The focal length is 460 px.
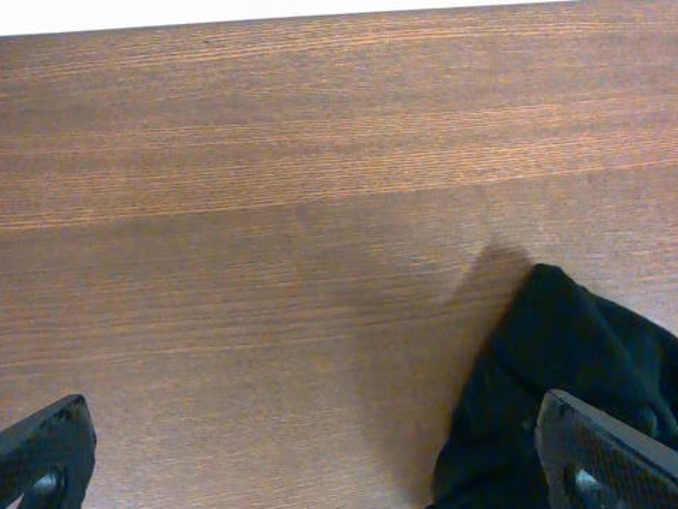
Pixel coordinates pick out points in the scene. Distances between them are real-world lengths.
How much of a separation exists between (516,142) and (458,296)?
0.445 ft

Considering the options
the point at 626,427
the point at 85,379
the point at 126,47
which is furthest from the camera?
the point at 126,47

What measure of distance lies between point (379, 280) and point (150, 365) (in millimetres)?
180

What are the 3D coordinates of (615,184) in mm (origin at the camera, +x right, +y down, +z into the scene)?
(229, -58, 388)

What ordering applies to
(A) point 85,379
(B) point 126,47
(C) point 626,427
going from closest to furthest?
(C) point 626,427
(A) point 85,379
(B) point 126,47

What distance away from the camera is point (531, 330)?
33.9 centimetres

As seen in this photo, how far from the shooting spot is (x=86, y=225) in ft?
1.078

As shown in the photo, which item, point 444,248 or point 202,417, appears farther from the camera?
point 444,248

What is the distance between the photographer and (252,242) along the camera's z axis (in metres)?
0.344

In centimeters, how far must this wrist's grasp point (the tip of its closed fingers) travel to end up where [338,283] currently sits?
25.5

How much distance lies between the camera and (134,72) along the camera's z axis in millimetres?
342

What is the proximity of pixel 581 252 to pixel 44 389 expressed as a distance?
1.387 feet

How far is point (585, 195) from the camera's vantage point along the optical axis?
1.259 feet

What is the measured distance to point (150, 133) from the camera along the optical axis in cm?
34.0

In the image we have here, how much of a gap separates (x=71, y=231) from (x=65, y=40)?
146 mm

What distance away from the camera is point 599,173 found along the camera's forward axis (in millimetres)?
387

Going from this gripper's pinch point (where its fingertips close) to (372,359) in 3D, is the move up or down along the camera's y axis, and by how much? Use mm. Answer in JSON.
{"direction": "down", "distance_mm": 46}

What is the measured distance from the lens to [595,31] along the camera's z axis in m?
0.398

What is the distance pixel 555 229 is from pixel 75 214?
37.3 centimetres

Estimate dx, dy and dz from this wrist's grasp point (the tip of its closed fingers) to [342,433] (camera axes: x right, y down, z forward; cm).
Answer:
(0.7, 9.9, 24.6)

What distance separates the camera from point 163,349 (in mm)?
329

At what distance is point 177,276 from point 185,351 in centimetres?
5.5

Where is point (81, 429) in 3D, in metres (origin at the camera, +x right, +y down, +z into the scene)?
(-0.051, 0.035, 0.089)

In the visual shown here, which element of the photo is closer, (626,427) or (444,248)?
(626,427)

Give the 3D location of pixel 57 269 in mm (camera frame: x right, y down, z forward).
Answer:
(-205, 11, 323)

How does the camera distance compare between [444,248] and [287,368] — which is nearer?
[287,368]

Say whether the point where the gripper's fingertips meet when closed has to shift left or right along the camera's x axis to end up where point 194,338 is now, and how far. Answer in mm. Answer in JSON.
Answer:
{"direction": "left", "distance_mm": 102}
